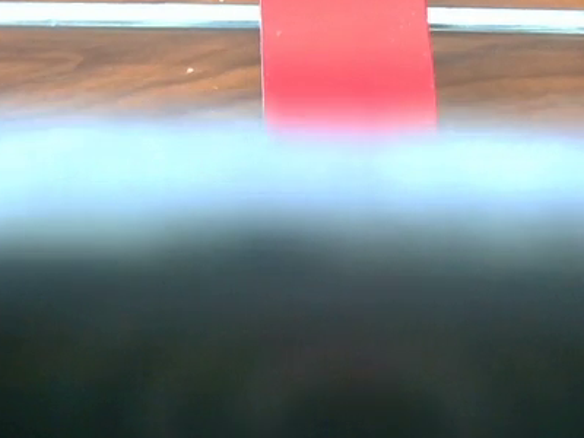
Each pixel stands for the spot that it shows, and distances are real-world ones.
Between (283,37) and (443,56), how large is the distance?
0.10 metres

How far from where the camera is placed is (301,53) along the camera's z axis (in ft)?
0.45

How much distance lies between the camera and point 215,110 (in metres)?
0.22

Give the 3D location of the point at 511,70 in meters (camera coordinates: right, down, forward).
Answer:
(0.084, -0.057, 0.213)

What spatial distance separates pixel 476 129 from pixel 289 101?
10.2cm

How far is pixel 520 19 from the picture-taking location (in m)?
0.19

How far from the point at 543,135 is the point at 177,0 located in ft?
0.50

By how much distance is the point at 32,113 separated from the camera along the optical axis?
230 mm

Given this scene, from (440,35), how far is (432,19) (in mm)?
24

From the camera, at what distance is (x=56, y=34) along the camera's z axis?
237mm

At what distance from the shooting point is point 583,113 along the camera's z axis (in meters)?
0.20

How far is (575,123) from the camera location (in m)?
0.20

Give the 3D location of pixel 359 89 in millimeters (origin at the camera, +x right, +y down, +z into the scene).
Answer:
(16, -30, 132)

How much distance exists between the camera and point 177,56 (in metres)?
0.23

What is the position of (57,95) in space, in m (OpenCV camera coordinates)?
(-0.088, -0.047, 0.231)

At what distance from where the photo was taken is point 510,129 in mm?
207

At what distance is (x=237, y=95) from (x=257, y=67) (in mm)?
14
